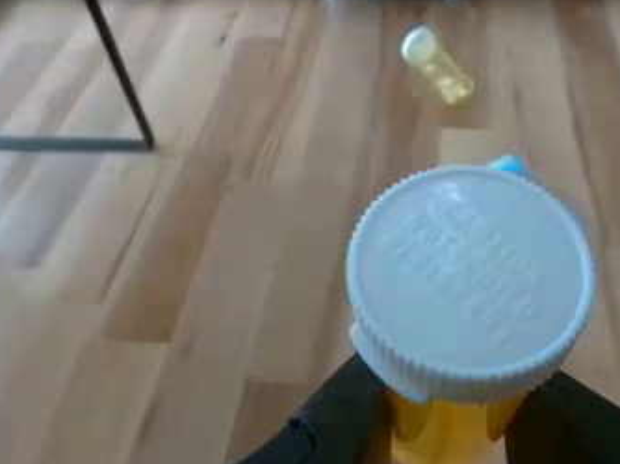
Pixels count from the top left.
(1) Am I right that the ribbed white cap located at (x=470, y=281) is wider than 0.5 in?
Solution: yes
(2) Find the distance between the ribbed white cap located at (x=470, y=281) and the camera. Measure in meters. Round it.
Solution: approx. 0.06 m
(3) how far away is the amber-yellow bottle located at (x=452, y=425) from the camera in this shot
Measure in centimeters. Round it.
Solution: approx. 8 cm
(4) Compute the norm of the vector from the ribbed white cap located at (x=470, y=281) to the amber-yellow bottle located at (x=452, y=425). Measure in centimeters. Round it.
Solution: approx. 3 cm
